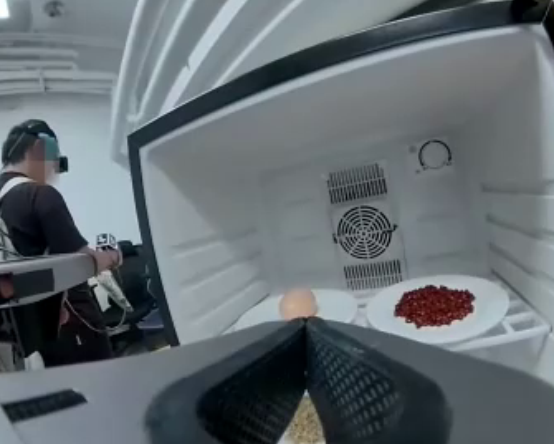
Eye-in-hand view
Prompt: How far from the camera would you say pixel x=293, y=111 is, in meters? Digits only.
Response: 0.206

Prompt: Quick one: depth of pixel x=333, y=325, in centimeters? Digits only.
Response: 9.9

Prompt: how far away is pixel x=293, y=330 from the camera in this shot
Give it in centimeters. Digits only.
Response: 9.8

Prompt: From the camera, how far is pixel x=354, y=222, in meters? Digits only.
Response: 0.357

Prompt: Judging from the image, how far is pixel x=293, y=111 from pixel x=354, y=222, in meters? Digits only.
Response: 0.207

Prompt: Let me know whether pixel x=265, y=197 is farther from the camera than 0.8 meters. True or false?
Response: false

